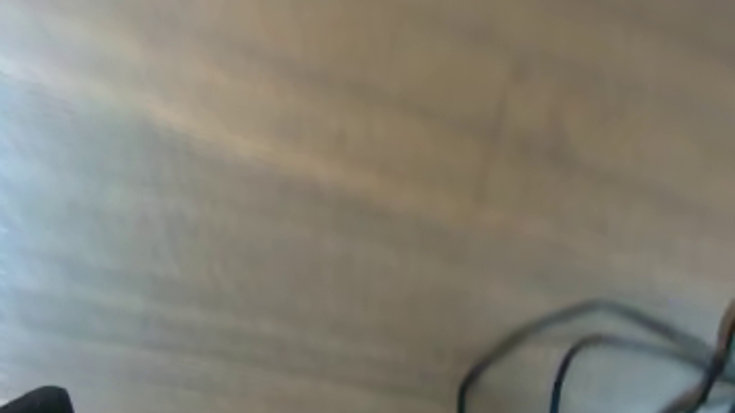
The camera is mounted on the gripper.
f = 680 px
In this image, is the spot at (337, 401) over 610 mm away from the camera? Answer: no
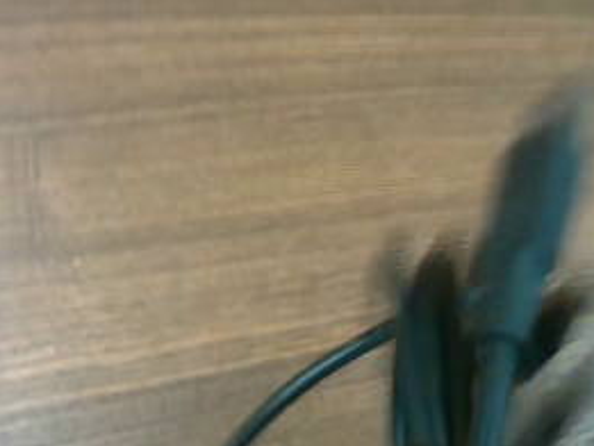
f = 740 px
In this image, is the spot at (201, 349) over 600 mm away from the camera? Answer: no
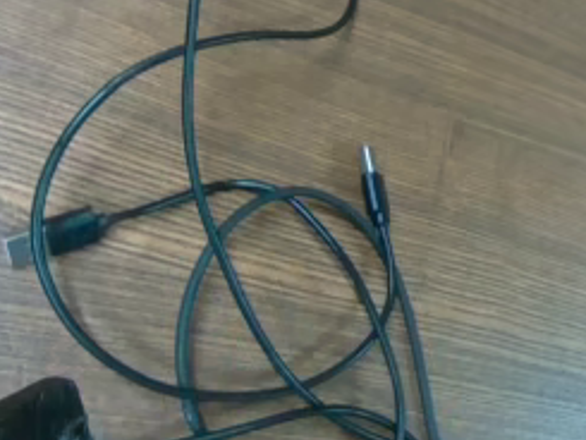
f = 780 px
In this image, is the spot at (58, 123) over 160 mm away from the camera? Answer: yes
